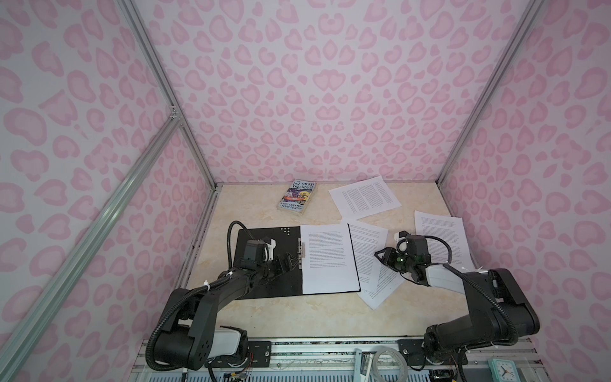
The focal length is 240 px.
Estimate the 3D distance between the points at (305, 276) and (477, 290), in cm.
58.4
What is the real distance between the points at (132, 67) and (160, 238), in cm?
56.5
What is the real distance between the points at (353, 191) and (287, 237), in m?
0.417
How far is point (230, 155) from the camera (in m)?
1.140
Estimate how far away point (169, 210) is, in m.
0.933
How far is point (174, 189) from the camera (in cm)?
96.1
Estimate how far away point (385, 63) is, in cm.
85.2
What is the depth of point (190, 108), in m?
0.956
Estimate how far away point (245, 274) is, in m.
0.651
